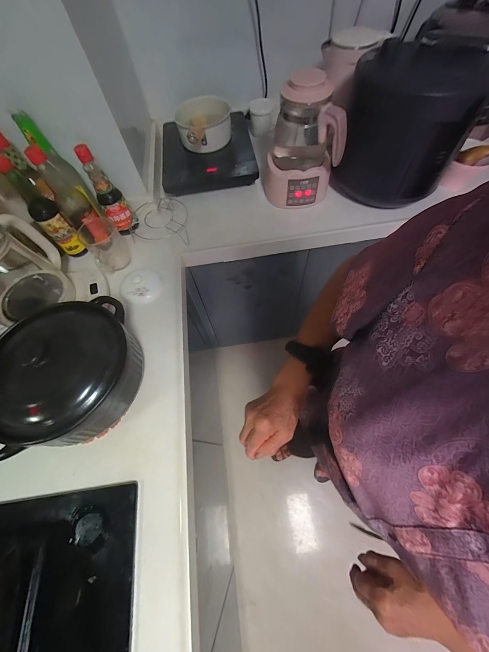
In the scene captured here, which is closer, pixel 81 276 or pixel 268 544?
pixel 81 276

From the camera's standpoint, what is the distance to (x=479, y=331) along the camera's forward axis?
143 mm

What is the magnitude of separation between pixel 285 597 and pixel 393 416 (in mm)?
1238

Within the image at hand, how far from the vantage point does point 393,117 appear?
1.660 feet

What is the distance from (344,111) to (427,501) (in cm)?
69.4

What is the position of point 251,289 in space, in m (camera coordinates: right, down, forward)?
(0.027, -0.130, 0.901)

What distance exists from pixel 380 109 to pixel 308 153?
0.645ft

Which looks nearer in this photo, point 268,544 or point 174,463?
point 174,463

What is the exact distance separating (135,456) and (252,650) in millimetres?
1051

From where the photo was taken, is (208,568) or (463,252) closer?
(463,252)

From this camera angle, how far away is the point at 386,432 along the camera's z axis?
198 millimetres

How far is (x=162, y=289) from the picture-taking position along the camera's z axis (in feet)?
2.085

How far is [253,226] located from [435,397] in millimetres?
644

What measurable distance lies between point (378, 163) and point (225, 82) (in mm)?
863

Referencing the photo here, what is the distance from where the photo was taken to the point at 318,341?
379 millimetres

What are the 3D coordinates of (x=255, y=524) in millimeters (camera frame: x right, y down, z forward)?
(43, 815, 1032)

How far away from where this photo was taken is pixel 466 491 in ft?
0.537

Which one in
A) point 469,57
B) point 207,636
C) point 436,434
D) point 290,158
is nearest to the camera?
point 436,434

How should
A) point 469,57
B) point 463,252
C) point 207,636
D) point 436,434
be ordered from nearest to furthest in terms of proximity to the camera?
1. point 463,252
2. point 436,434
3. point 469,57
4. point 207,636

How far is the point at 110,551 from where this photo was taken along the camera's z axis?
1.264ft

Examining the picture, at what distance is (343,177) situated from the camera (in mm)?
671

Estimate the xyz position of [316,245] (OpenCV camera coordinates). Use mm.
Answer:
(201, -223, 699)

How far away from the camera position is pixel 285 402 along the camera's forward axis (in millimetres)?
369
